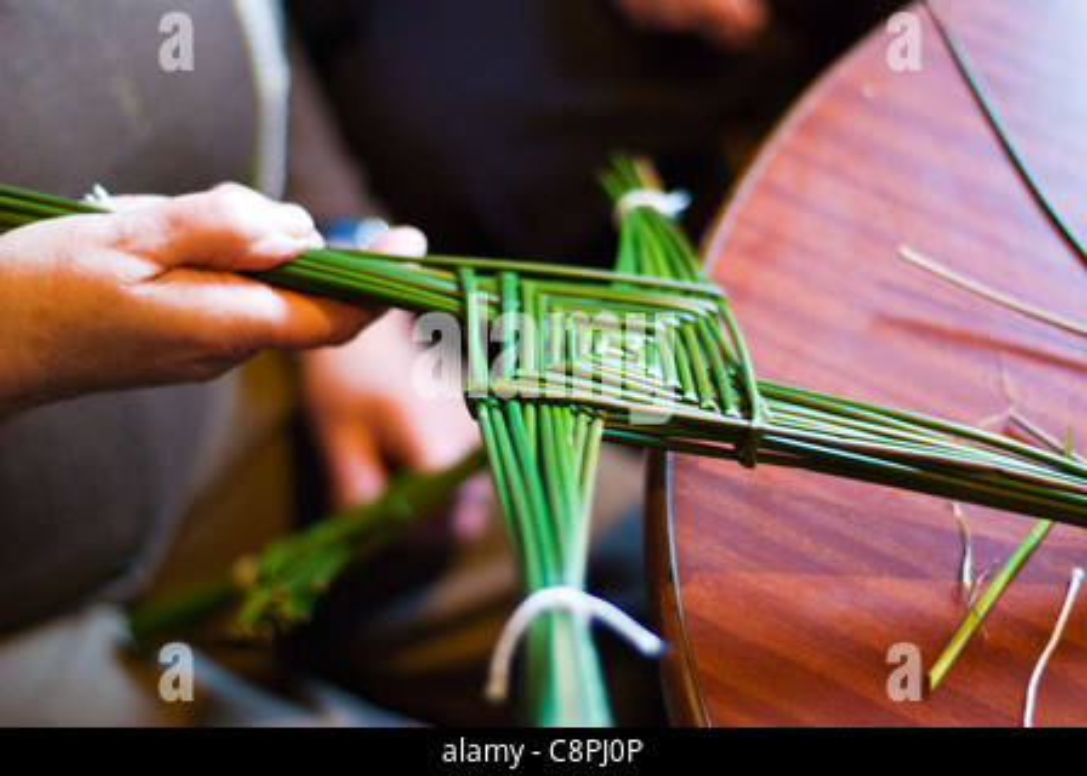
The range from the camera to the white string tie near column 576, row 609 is 0.45 metres.
